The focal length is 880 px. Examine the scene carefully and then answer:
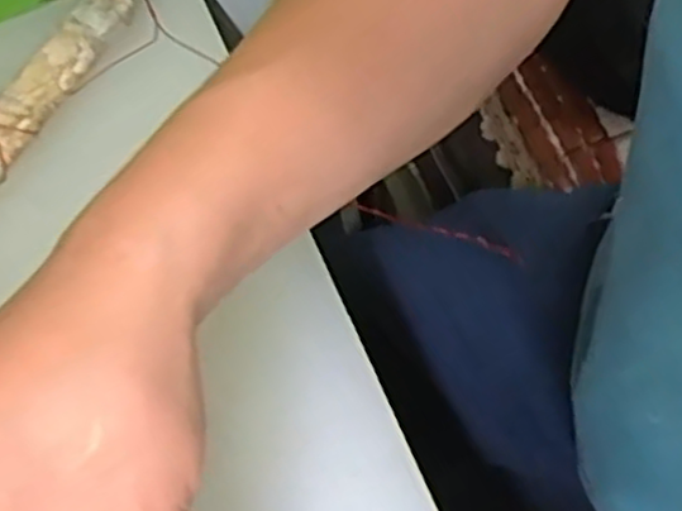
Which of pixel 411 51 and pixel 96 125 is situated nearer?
pixel 411 51

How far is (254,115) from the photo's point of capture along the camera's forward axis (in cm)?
25.4

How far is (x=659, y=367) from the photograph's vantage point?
11.41 inches

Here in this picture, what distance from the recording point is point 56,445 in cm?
20.7

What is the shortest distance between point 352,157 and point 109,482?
0.407ft

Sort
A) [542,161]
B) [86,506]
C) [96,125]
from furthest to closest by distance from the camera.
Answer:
[542,161] > [96,125] > [86,506]

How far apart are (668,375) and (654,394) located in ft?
0.04

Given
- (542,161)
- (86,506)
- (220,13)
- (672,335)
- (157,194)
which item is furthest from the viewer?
(542,161)

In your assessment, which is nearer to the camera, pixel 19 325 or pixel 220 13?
pixel 19 325

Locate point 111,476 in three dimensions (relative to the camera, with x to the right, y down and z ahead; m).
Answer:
(-0.054, 0.052, 0.211)

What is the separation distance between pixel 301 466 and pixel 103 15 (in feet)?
0.78

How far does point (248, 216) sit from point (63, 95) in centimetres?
20.6

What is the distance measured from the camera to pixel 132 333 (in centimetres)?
22.0

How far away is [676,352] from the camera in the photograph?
281mm

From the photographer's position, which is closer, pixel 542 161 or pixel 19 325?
pixel 19 325

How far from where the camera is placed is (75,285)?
8.81 inches

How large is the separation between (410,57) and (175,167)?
0.09 m

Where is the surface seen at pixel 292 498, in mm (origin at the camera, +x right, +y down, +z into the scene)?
(-18, 90, 326)

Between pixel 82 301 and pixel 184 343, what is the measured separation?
1.07 inches

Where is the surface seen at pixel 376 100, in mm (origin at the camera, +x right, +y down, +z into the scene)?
(11, -49, 281)

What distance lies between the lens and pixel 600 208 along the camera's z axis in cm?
53.3

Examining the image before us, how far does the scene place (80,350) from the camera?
0.21m

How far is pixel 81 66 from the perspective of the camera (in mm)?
420
